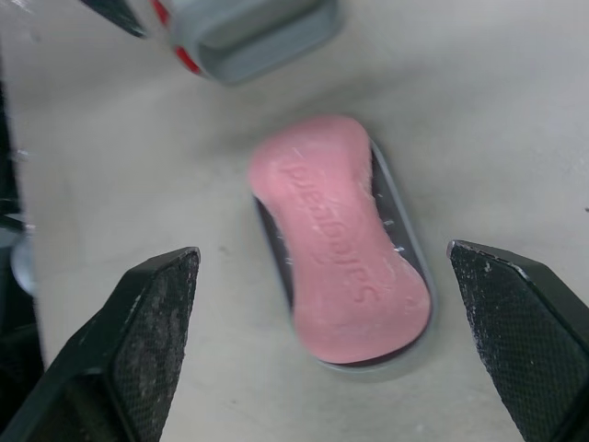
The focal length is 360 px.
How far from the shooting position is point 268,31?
15.1 centimetres

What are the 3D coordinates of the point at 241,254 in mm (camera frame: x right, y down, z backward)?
(-24, 14, -159)

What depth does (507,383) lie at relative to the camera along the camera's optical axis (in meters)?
0.075

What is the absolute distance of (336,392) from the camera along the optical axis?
5.58 inches

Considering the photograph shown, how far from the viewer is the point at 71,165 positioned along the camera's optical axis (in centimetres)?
18.9

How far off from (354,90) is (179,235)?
0.104 metres

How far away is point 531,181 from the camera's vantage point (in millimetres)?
140

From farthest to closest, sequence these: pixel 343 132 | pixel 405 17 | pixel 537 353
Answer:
pixel 405 17 > pixel 343 132 > pixel 537 353

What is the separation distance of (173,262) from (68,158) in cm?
14.9

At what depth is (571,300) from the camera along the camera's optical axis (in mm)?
65

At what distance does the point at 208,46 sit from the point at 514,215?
5.46 inches

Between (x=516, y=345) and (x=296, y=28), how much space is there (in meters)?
0.143

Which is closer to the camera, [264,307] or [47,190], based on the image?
[264,307]

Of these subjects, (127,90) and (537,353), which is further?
(127,90)

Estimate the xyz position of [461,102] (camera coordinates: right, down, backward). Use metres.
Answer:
(0.070, -0.051, -0.151)

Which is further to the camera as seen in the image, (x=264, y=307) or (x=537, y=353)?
(x=264, y=307)

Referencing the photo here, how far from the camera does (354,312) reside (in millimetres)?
118

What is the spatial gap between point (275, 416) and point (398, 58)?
6.36 inches

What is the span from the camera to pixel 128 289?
0.068 m

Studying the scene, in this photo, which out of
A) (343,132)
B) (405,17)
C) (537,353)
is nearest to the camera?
(537,353)

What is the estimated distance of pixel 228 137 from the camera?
171mm

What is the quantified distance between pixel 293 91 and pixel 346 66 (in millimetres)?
27

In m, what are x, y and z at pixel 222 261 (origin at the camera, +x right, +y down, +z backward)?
(-0.033, 0.017, -0.160)
